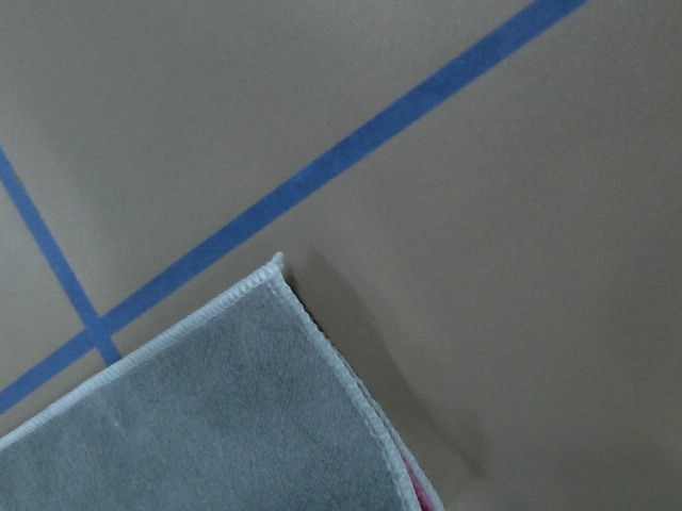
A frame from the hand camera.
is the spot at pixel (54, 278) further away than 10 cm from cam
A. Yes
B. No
A
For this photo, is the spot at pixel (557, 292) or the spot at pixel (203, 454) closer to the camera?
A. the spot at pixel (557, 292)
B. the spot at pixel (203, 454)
A
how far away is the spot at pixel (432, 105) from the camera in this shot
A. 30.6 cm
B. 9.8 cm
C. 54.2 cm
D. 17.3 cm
D
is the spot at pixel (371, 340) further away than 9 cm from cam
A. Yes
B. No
A
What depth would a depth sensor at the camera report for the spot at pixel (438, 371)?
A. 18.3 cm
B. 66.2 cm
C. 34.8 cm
A
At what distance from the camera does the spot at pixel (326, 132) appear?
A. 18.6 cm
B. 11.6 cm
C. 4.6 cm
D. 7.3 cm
A
